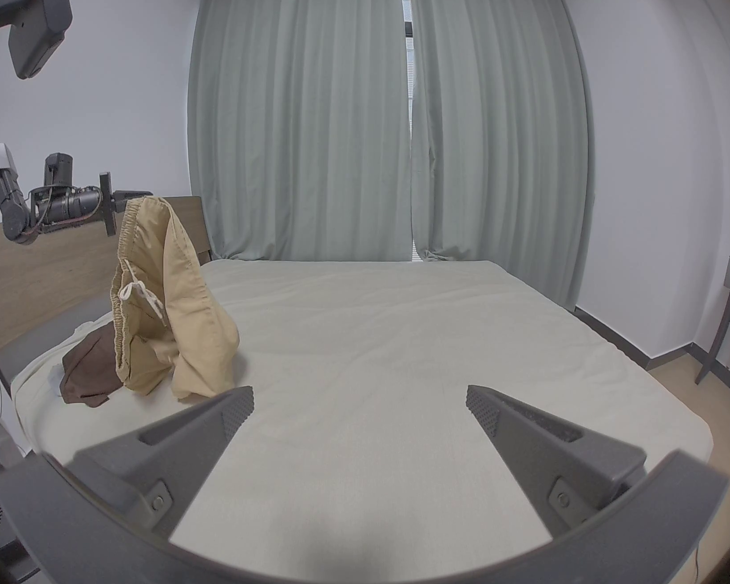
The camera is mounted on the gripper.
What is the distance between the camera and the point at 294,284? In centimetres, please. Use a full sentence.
The z-distance from the camera to the point at 294,284 is 104 centimetres.
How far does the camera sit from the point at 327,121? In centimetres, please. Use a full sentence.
From the viewpoint of this photo, the point at 327,121 is 113 centimetres away.
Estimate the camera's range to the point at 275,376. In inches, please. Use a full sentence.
The camera is separated from the point at 275,376 by 19 inches.
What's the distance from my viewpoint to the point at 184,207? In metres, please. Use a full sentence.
From the viewpoint of this photo, the point at 184,207 is 1.16 metres away.
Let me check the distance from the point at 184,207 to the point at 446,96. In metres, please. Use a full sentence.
The actual distance between the point at 184,207 and the point at 446,96 is close to 1.75 metres.
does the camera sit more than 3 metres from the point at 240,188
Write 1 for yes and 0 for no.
0
